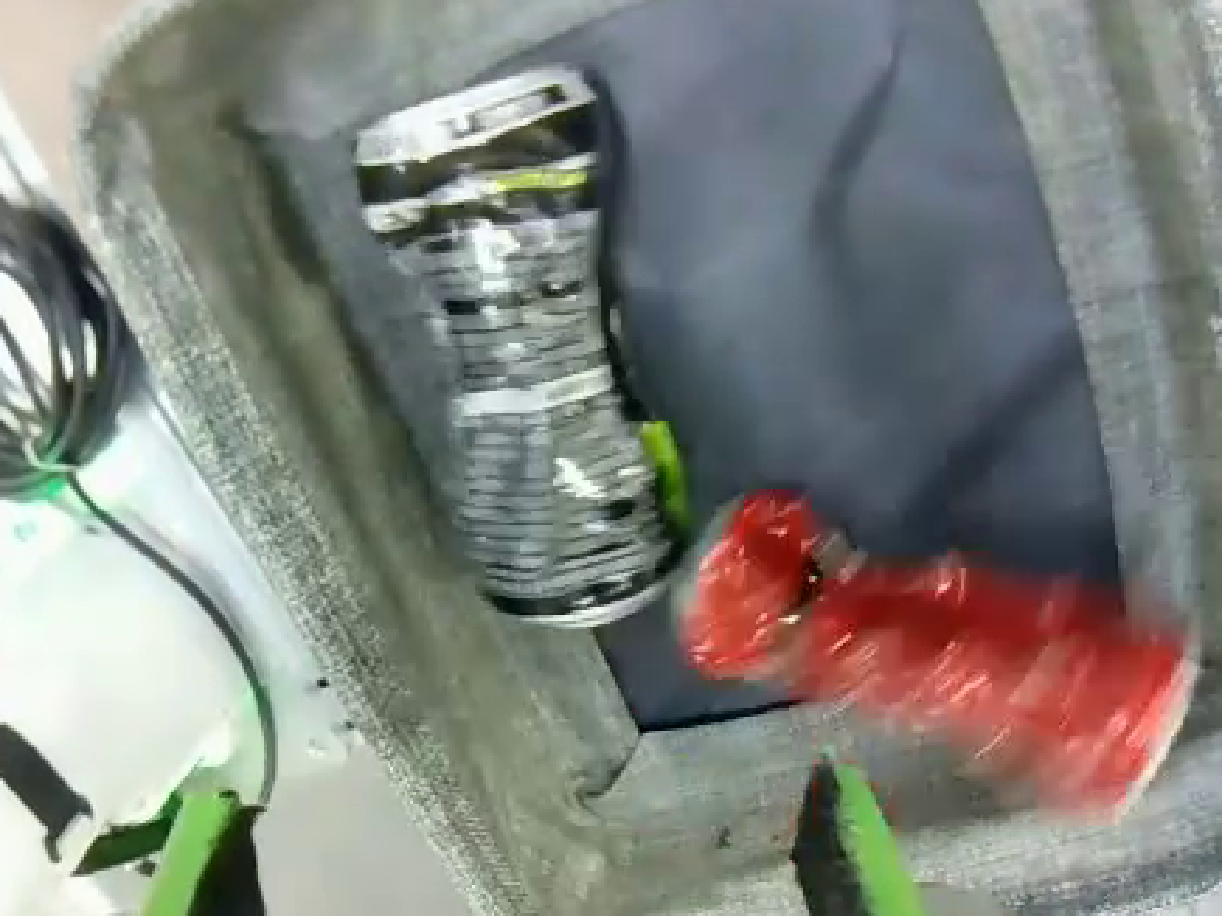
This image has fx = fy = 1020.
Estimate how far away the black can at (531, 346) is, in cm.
24.2
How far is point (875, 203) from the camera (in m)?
0.23
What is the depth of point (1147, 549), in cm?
24.8
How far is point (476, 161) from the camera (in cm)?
20.9
